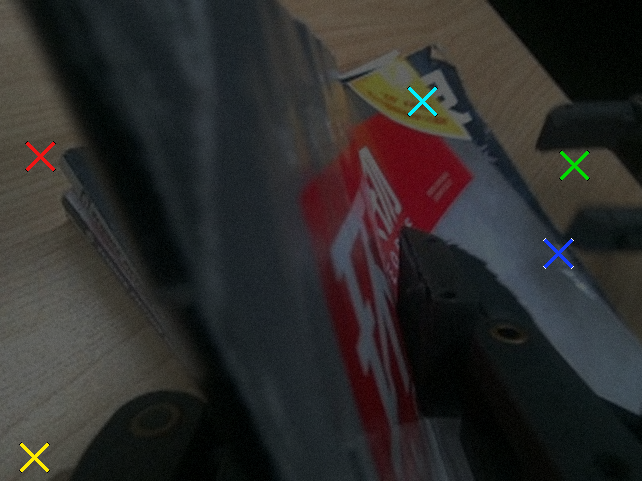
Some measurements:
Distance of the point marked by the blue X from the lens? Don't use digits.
eight inches
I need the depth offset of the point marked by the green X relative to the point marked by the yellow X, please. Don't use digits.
eight inches
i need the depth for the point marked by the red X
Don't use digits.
six inches
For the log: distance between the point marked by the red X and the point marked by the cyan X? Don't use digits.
six inches
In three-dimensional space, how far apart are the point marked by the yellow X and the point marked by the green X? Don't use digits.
fifteen inches
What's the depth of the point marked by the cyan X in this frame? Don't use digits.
eight inches
